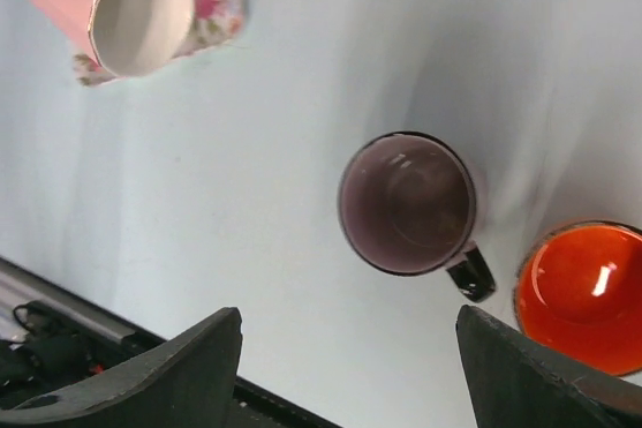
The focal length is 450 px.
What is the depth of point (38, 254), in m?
0.557
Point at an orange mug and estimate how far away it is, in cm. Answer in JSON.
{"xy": [602, 295], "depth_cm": 31.5}
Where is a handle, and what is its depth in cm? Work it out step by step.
Position in the image: (470, 275)
Edge pixels: (458, 287), (487, 268)
Size in the image = √((487 - 458)² + (287 - 268)²) = 35 px
Actual size ≈ 2.3 cm
Distance from the camera = focal length · actual size / size in the image = 450 · 2.3 / 35 = 29.6 cm
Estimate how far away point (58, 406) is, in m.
0.071
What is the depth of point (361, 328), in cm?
39.9
